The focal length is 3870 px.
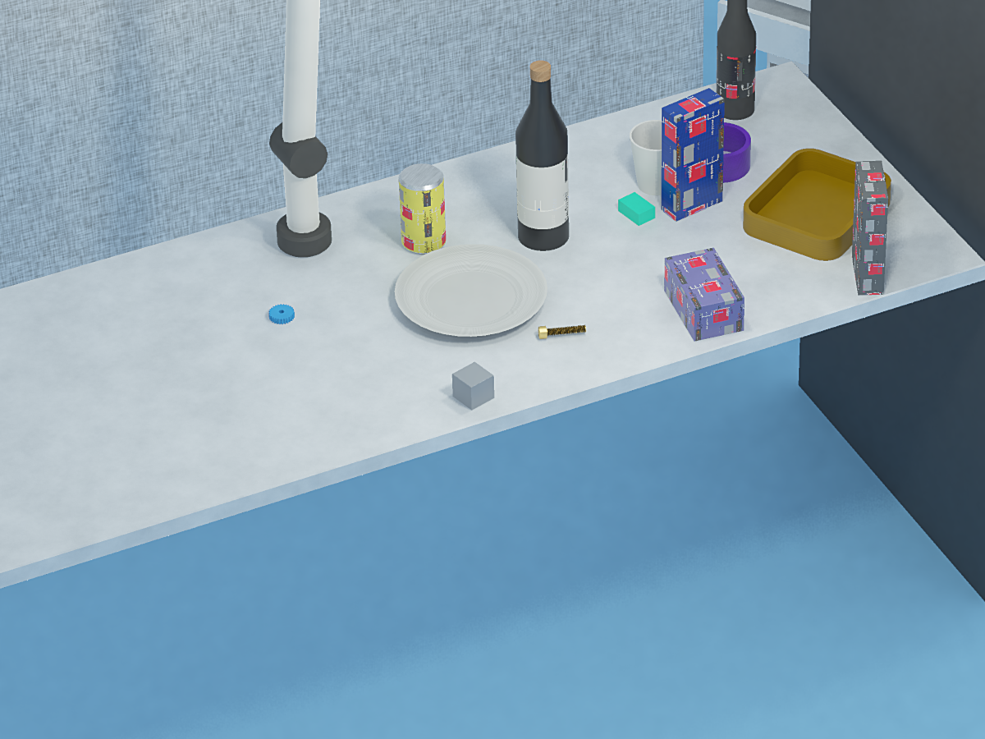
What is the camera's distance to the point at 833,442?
20.947 feet

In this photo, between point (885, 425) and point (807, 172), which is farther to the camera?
point (885, 425)

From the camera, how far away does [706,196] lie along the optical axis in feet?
18.869

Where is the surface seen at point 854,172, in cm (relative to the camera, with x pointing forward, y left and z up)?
(578.9, -54.1, 29.4)

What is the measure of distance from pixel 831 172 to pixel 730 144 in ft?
0.536

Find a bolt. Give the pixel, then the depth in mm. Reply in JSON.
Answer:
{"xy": [559, 330], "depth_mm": 5522}

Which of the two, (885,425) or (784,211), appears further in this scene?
(885,425)

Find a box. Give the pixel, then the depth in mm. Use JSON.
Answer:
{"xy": [703, 294], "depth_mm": 5500}

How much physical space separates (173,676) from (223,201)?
0.764 meters

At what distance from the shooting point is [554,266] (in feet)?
18.577

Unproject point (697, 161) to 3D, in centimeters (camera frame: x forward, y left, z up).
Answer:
(569.9, -30.2, 30.6)

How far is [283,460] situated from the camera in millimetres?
5328

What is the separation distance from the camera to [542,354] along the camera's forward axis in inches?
216.52

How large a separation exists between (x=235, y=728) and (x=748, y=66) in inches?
50.10

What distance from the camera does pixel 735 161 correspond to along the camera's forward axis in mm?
5797

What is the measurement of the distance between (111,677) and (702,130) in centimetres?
125.6

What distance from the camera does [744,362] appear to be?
21.511ft

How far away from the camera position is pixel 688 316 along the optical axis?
5.515m

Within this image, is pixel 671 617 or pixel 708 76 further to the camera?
pixel 708 76
